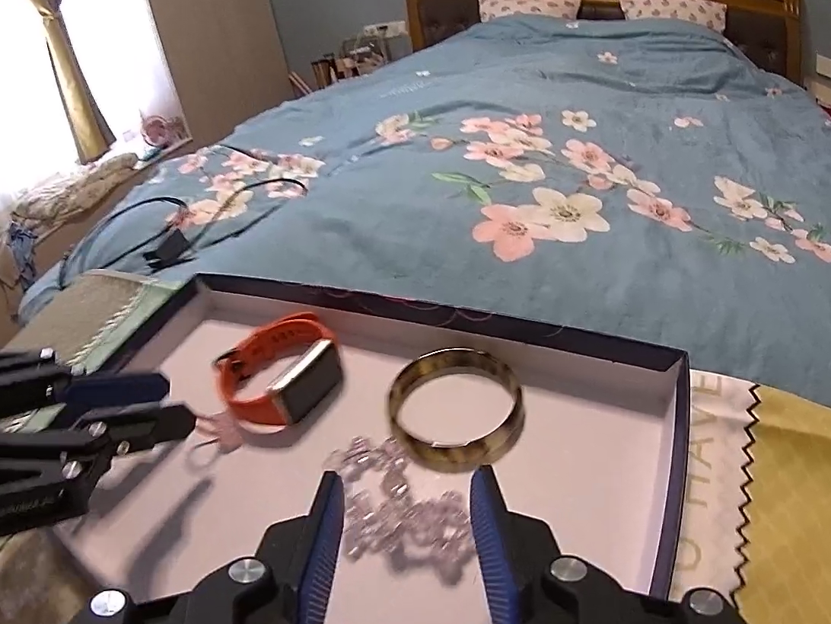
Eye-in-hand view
(1) What's the actual width across the orange watch seen at (315,376) in inches?
Solution: 2.5 inches.
(2) How far back from the lens is the blue floral quilt seen at (611,177) in inches?
Solution: 20.6 inches.
(3) How far is the orange watch seen at (315,376) from me, looking through this camera in inches?
Solution: 8.7 inches.
